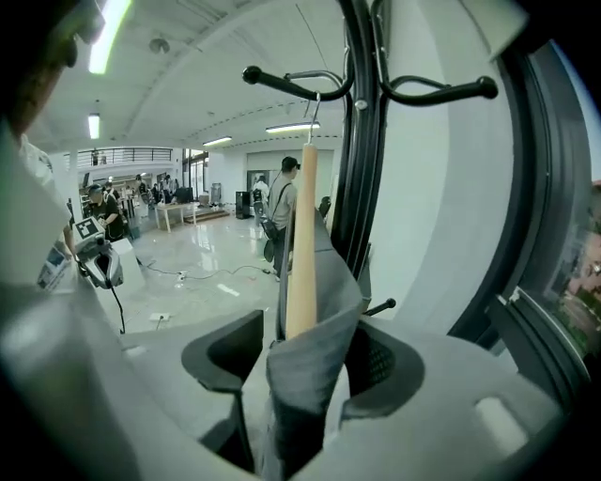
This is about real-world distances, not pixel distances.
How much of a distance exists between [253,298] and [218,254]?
1.367m

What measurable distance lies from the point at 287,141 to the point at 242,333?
4.826m

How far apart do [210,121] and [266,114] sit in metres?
1.474

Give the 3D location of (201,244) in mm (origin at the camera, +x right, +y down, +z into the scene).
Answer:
(-2157, 101, 2659)

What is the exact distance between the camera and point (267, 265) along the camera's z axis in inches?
88.69

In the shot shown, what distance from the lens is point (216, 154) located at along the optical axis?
14.763 ft

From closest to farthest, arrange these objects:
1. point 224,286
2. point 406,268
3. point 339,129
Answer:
point 406,268 < point 224,286 < point 339,129

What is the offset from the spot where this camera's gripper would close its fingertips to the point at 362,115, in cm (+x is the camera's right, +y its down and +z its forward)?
(6.9, -18.4, 0.6)

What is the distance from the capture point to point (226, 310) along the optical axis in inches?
51.78

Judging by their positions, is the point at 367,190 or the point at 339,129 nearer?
the point at 367,190

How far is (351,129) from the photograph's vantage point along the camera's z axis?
13.2cm

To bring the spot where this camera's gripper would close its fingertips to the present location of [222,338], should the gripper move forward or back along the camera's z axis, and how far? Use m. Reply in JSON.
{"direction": "back", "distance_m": 0.056}

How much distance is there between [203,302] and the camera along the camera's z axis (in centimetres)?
134.8

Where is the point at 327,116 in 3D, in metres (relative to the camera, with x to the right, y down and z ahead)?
(0.525, -2.589, 2.405)

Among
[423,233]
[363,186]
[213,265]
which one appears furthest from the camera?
[213,265]

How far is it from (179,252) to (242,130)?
3.346m

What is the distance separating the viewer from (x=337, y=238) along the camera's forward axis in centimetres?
17.2

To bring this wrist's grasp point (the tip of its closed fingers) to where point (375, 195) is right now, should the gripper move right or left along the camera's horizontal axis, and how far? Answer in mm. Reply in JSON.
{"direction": "right", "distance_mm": 90}

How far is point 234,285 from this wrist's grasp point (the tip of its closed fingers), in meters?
1.911

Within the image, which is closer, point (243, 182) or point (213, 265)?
point (213, 265)

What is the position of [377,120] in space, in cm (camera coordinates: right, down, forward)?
(7.9, -12.6, 11.3)

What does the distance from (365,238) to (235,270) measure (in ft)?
7.255

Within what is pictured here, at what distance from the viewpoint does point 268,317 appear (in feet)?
4.364

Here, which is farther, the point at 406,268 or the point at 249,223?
the point at 249,223

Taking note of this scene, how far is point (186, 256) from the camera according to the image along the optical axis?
2.163 m

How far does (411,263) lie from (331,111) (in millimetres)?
3008

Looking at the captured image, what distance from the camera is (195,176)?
4611mm
